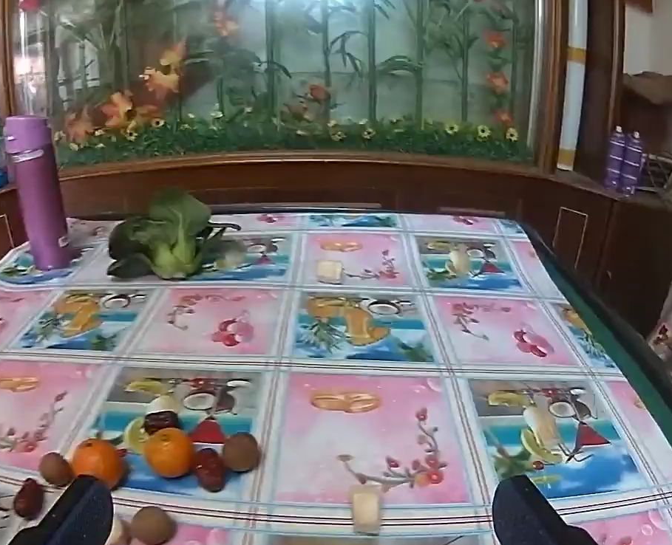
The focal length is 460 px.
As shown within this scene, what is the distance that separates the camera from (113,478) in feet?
0.764

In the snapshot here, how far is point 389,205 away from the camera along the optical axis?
1410mm

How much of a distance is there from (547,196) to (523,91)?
14.50 inches

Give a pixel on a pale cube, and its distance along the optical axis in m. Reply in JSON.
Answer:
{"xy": [366, 508], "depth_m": 0.221}

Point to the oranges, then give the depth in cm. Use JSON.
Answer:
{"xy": [98, 460], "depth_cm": 23.1}

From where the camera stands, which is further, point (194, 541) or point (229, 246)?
point (229, 246)

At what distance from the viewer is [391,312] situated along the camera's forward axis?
1.520 ft

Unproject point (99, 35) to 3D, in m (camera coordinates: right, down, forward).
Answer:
(-0.735, -0.809, 1.198)

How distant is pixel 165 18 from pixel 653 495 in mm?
1554

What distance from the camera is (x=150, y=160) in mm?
1318

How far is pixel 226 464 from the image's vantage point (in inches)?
10.15

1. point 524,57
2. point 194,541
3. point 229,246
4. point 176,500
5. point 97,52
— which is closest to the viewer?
point 194,541

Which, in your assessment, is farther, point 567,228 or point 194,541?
point 567,228

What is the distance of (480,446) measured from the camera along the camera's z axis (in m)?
0.294

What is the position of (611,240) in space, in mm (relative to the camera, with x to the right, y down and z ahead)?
(912, -140, 1319)

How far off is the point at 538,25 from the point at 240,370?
5.007ft

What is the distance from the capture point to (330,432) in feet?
0.991

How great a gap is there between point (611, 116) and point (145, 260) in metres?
1.545

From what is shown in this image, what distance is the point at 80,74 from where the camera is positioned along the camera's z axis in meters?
1.244
